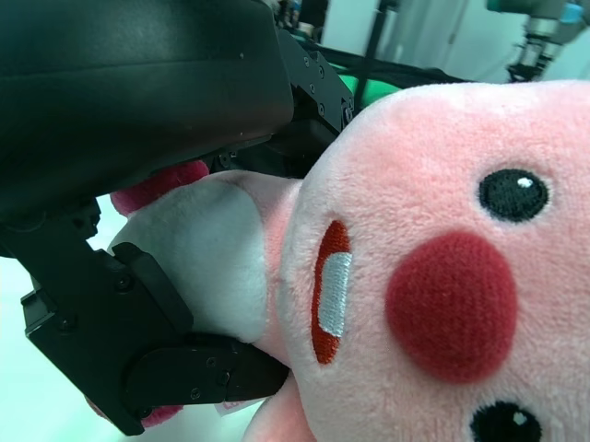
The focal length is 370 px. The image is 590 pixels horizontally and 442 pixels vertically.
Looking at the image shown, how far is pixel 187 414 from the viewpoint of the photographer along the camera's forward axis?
213mm

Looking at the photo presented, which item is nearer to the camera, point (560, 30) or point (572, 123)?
point (572, 123)

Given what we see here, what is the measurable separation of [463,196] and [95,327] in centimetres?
7.7

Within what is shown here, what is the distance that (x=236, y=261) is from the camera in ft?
0.30

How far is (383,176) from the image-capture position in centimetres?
6.7

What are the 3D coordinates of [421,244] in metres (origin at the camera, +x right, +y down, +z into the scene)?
(0.021, 0.004, 0.062)

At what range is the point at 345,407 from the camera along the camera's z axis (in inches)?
2.65

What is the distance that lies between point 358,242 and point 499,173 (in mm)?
26

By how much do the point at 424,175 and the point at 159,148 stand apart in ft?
0.16

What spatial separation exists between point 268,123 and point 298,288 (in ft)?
0.13

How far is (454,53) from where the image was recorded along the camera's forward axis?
165.4 cm

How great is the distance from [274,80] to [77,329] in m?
0.07

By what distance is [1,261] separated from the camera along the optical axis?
0.934ft

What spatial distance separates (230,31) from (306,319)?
0.06 meters

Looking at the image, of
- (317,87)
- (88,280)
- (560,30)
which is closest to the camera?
(88,280)

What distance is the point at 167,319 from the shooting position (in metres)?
0.09

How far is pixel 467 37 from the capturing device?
160.8 cm

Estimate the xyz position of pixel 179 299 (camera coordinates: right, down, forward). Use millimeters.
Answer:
(-29, 19, 88)

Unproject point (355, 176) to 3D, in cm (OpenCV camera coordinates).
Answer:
(1.1, -0.9, 7.0)

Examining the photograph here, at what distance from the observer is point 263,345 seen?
9.7 cm

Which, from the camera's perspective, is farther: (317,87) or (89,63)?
(317,87)

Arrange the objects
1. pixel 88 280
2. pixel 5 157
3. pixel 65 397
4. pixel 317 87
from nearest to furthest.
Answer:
pixel 5 157
pixel 88 280
pixel 317 87
pixel 65 397

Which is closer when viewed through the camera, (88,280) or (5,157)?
(5,157)
